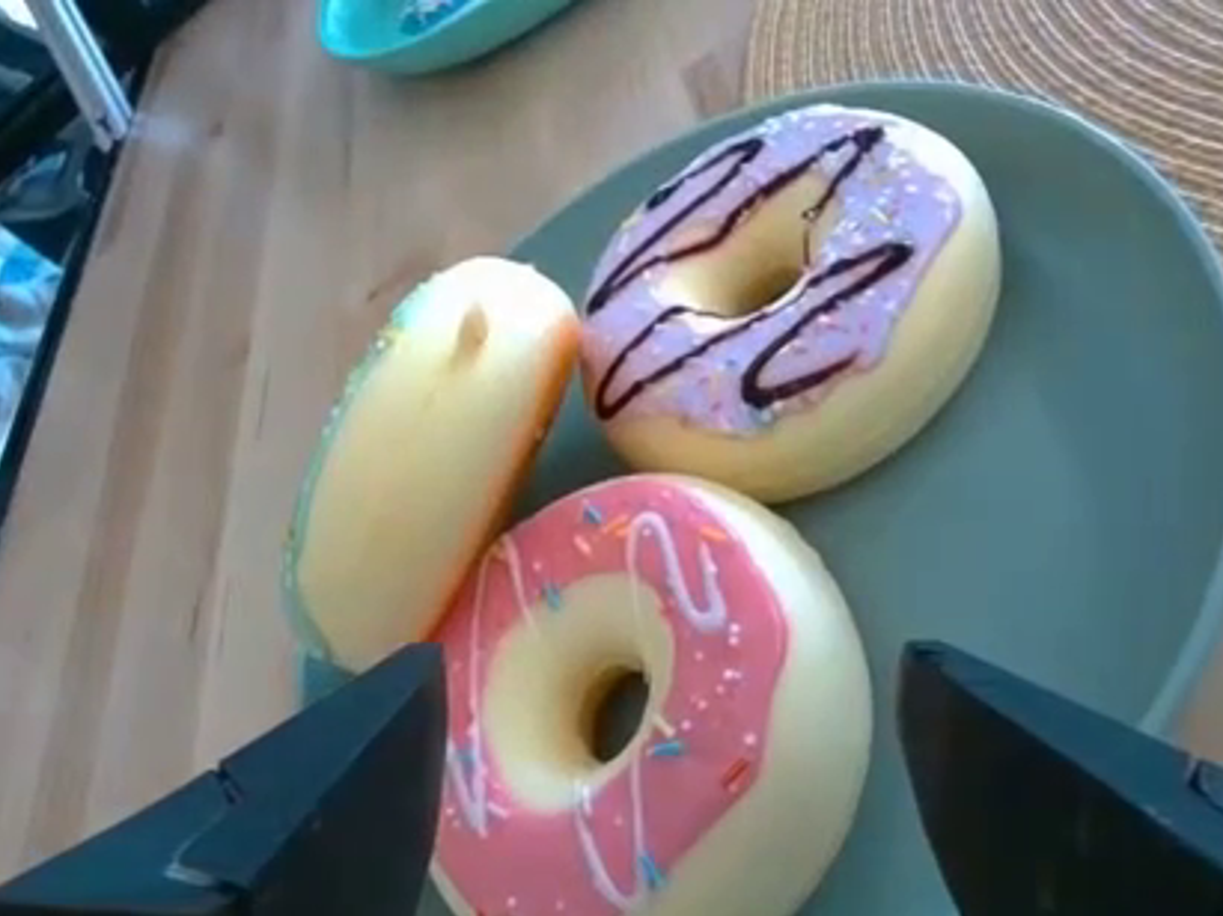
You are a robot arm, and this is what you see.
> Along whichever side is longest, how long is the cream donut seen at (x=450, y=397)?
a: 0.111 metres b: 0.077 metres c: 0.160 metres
b: 0.077 metres
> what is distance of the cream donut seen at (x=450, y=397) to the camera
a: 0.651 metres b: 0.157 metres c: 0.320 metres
b: 0.157 metres
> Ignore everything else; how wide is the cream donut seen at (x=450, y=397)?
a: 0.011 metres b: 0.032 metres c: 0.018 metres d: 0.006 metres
b: 0.032 metres
